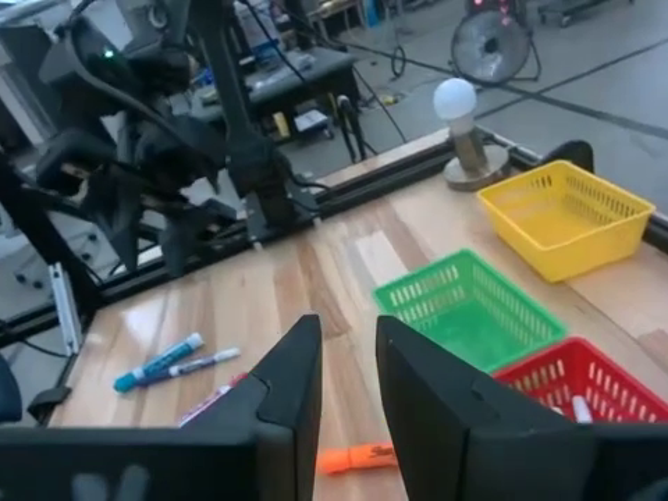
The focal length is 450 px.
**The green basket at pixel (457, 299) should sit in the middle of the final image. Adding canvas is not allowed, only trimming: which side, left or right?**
Left.

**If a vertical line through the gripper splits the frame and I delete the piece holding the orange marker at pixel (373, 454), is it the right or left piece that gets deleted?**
Right.

